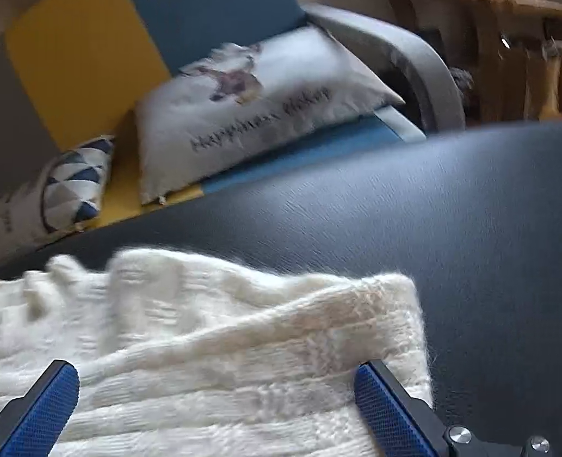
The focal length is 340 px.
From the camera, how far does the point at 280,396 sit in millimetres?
110

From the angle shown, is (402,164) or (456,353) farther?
(402,164)

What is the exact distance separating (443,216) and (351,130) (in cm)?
46.7

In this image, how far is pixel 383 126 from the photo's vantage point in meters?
0.59

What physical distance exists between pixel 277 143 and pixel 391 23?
77.8 centimetres

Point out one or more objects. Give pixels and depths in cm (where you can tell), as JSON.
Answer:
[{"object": "triangle-patterned cushion", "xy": [73, 187], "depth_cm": 60.4}, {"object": "cluttered wooden side table", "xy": [492, 2]}, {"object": "sweater", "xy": [220, 448], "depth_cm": 10.0}]

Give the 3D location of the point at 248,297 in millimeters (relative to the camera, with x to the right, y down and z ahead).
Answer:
(-14, 31, 149)

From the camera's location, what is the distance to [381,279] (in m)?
0.13

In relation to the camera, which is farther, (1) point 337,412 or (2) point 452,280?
(2) point 452,280

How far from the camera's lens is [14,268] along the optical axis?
0.27 m

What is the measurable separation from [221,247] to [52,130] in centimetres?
84.4

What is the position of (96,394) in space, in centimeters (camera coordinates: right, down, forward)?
(-8.3, 7.7, 12.4)

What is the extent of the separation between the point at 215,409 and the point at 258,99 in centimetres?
56.8

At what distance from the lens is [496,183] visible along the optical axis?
18.3 cm

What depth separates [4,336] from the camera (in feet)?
0.56

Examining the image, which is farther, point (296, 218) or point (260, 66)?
point (260, 66)

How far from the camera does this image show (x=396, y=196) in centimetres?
19.7

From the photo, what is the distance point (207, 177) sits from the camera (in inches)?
24.19
